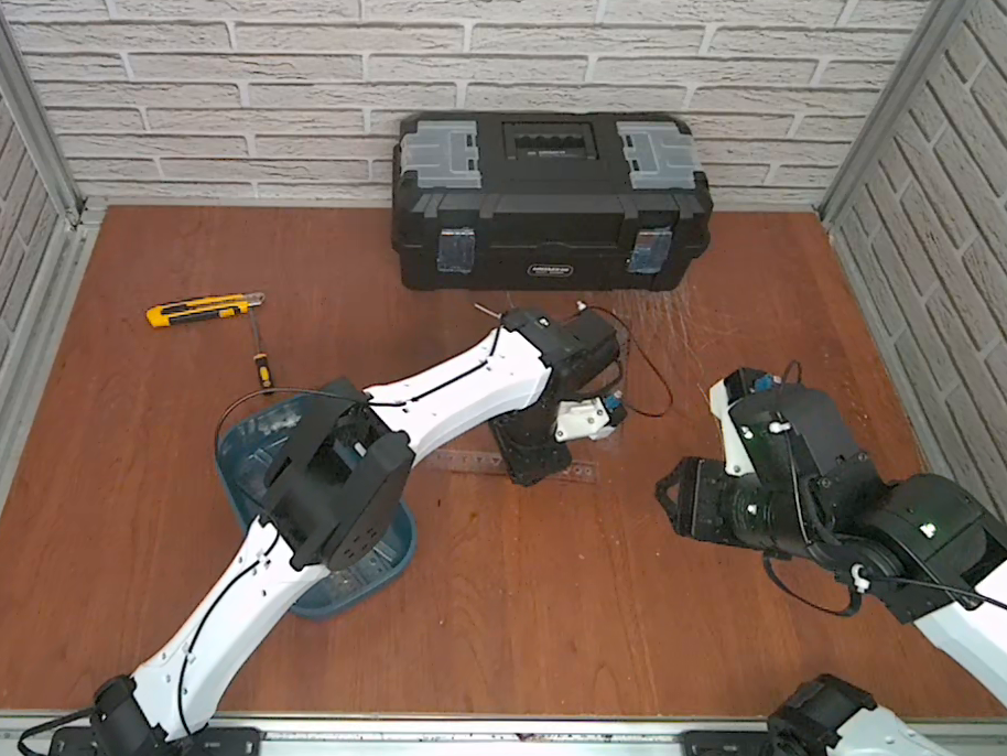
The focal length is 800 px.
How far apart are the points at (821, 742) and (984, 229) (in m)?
0.629
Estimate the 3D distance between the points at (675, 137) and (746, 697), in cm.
67.1
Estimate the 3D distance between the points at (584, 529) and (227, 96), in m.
0.742
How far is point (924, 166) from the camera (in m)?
1.055
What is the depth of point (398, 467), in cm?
57.7
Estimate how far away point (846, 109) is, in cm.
113.1
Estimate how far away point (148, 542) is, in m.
0.899
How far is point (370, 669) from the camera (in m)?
0.819
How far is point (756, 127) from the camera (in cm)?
115.6
